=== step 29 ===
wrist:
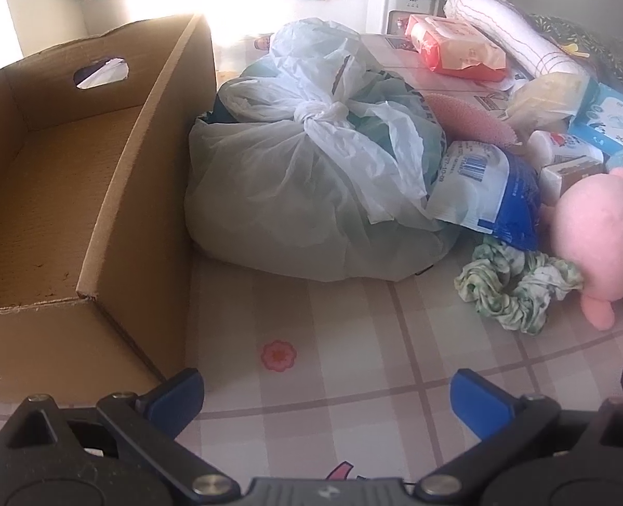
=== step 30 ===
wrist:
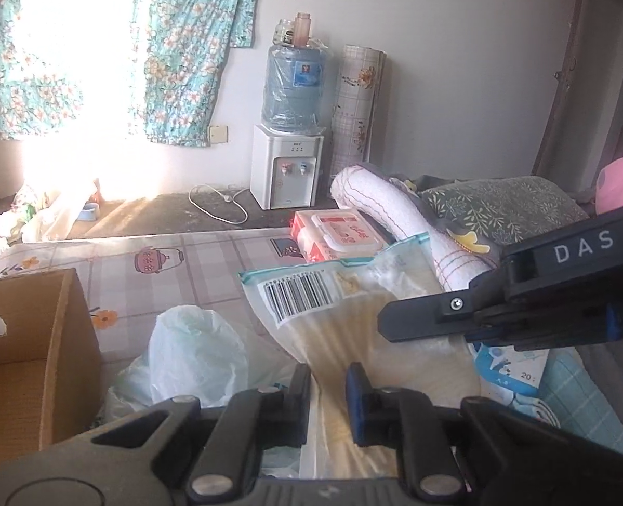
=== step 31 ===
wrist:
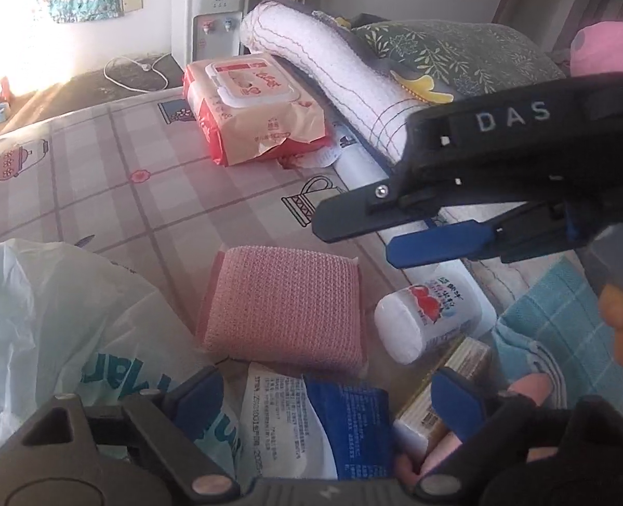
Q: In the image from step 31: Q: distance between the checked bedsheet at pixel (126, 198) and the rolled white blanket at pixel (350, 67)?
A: roughly 242 mm
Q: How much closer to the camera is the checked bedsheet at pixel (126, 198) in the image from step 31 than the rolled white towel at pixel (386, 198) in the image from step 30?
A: 265 mm
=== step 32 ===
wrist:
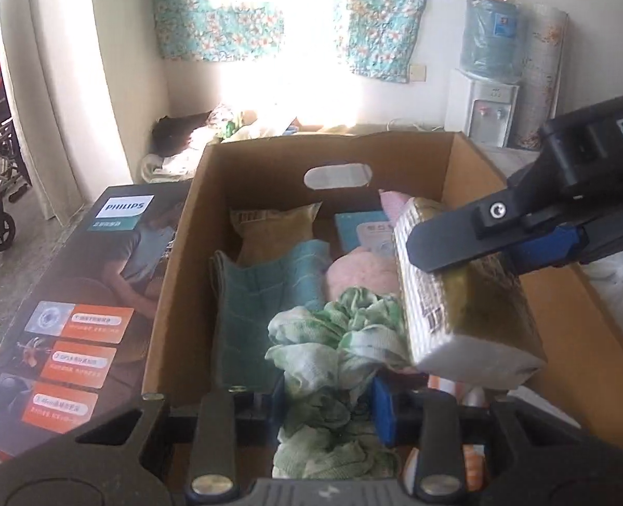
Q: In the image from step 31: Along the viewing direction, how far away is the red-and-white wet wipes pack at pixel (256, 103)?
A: roughly 337 mm
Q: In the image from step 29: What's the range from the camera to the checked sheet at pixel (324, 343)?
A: roughly 282 mm
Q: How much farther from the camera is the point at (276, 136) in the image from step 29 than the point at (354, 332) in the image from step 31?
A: 42 mm
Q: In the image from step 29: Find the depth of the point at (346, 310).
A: roughly 299 mm
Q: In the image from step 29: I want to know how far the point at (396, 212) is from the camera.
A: roughly 274 mm
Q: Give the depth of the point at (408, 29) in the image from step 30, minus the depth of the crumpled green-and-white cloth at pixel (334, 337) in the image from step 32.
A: 1532 mm
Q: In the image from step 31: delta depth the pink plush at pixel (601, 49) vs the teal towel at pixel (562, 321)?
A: roughly 320 mm
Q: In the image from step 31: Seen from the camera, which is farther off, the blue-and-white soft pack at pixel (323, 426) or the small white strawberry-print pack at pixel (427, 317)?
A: the small white strawberry-print pack
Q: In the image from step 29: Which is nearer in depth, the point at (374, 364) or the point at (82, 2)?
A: the point at (374, 364)
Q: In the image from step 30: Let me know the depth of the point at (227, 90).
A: roughly 1665 mm
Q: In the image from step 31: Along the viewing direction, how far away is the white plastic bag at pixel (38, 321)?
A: roughly 126 mm
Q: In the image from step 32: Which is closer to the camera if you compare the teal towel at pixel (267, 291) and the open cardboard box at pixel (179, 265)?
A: the open cardboard box
